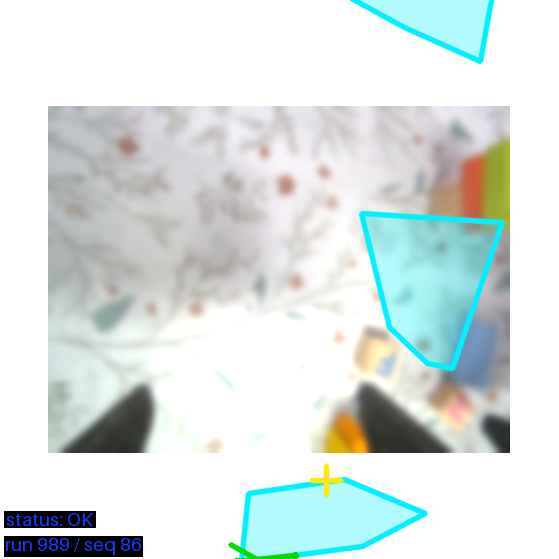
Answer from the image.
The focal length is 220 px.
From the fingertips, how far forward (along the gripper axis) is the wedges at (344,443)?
36 millimetres

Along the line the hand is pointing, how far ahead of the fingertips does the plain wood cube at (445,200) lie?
149 millimetres

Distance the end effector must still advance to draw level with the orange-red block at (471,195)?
130 millimetres

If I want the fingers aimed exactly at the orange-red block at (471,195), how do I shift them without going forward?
right 185 millimetres and up 59 millimetres

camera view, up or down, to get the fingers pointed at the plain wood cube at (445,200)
up

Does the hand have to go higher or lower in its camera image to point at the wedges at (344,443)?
down

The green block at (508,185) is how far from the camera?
163 millimetres

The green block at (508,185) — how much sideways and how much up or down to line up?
right 190 millimetres and up 69 millimetres

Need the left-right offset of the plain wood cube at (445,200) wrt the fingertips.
right 180 millimetres

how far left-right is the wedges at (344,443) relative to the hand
right 70 millimetres

